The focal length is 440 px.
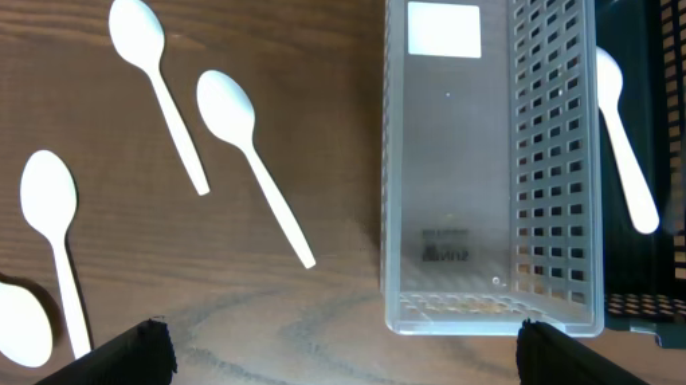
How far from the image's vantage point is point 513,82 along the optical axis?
35.1cm

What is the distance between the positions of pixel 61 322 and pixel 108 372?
289 millimetres

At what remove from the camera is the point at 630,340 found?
346 mm

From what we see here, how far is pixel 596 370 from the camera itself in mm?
70

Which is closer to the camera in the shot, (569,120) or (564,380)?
(564,380)

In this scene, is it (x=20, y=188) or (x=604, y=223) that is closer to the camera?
(x=20, y=188)

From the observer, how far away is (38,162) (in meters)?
0.314

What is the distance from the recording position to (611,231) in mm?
346

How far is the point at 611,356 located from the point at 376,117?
265 millimetres

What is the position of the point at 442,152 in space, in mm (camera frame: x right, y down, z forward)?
(78, -32, 345)

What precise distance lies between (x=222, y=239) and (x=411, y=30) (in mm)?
223

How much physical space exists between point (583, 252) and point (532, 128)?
0.335ft

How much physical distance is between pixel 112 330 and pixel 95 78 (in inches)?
7.34

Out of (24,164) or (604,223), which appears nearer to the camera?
(24,164)

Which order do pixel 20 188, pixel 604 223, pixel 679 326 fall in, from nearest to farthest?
pixel 679 326 < pixel 20 188 < pixel 604 223

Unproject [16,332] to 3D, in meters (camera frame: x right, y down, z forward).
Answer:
(-0.227, 0.097, 0.299)

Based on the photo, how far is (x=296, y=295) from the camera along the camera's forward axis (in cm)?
32.4

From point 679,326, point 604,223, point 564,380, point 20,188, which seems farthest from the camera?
point 604,223

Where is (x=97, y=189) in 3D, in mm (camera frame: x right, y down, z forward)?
(-180, -2, 317)

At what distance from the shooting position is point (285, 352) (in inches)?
12.56

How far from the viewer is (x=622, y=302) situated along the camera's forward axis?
0.299 metres

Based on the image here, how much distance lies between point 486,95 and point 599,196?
13.1cm

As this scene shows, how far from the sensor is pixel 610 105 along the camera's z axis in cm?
35.5
